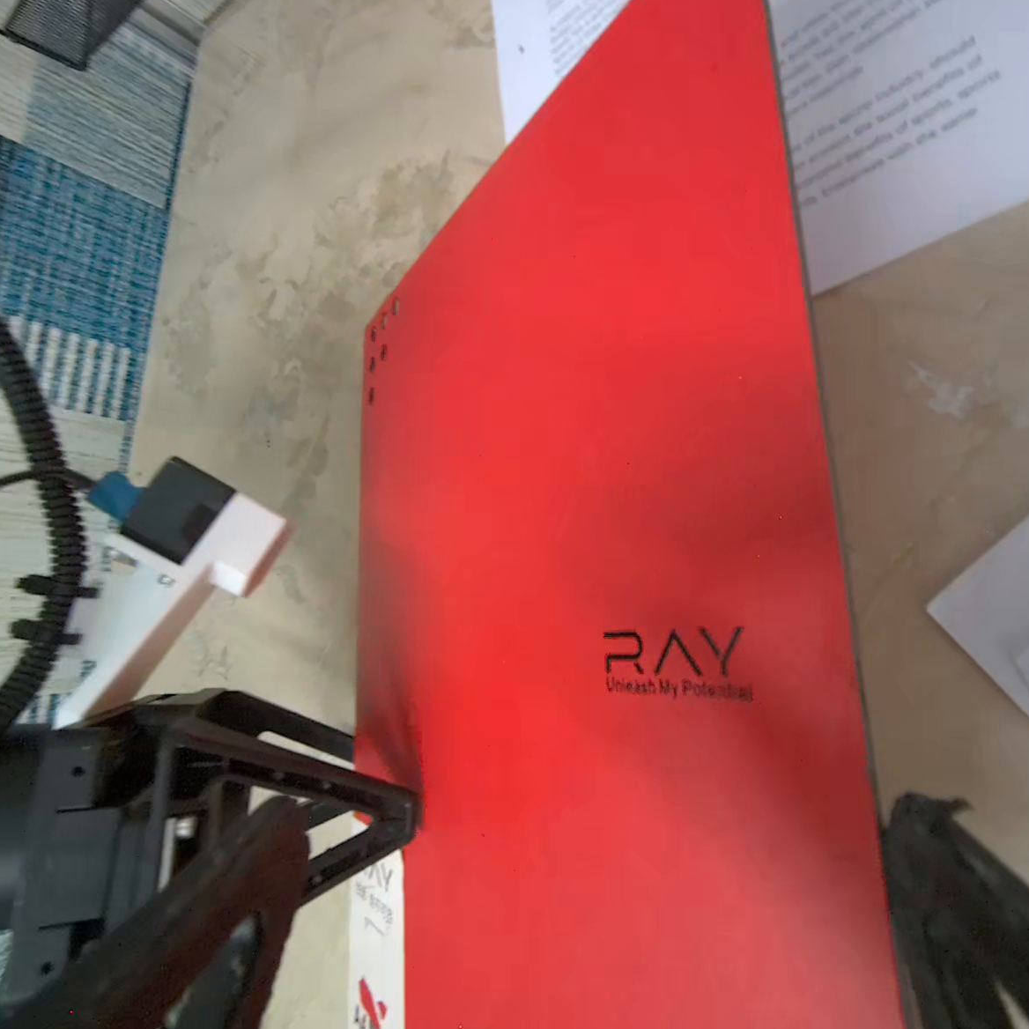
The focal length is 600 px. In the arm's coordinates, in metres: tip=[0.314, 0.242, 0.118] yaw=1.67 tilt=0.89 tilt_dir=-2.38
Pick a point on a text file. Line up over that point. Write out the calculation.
Text file: pixel (995, 97)
Spot straight below the gripper: (689, 794)
Offset right in the picture ~ 0.066 m
Offset up in the picture ~ 0.165 m
Picture right, in the arm's axes = (cos(yaw), sin(yaw)) = (cos(1.67), sin(1.67)) = (-0.099, 0.995)
Picture up, in the arm's axes = (-sin(yaw), cos(yaw)) = (-0.995, -0.099)
Move = offset right * picture right + offset up * picture up = 0.066 * (-0.099, 0.995) + 0.165 * (-0.995, -0.099) = (-0.171, 0.049) m
New position = tip + move = (0.314, 0.242) + (-0.171, 0.049) = (0.143, 0.291) m
Distance to move = sqrt((-0.171)**2 + 0.049**2) = 0.178 m
Already lined up (within 0.02 m)? 0.178 >= 0.02, so no
